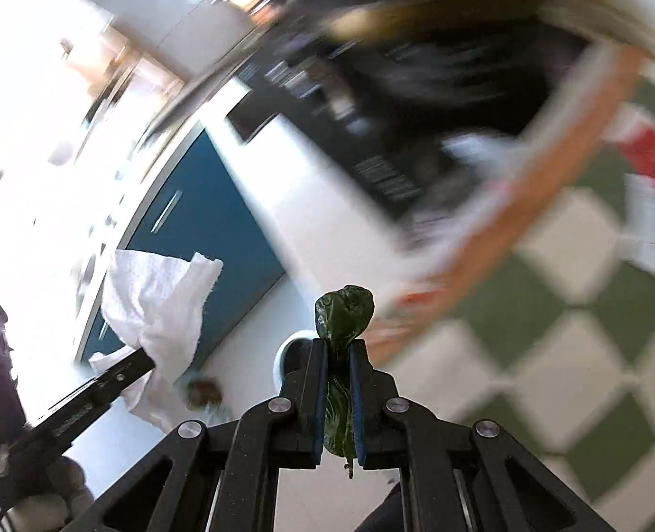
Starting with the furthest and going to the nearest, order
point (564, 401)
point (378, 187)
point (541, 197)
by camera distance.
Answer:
point (378, 187) > point (541, 197) > point (564, 401)

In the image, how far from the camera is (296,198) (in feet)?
1.086

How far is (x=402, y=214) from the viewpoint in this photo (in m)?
0.254

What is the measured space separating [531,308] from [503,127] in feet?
0.555

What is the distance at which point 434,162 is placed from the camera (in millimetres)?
249

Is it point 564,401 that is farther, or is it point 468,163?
point 468,163

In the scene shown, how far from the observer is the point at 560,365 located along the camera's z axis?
153mm

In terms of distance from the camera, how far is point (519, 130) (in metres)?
0.207

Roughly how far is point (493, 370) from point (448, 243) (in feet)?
0.357

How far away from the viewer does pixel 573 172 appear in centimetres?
17.4

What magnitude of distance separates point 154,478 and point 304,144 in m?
0.368

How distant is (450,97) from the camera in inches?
9.54

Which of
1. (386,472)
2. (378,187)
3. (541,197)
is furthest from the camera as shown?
(386,472)

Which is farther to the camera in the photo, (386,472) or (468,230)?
(386,472)

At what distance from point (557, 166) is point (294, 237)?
0.275 m

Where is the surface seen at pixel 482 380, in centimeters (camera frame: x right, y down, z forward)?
(11.4, 8.5, 18.3)

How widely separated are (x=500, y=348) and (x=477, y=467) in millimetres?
162

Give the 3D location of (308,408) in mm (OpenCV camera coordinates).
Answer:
(-6, 39, 74)

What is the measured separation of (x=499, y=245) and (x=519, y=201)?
0.043m

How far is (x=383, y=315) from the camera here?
0.237 metres

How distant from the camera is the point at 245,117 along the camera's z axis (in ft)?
1.499

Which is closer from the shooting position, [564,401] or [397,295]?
[564,401]

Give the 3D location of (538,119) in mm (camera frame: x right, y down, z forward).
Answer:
(200, -142, 198)
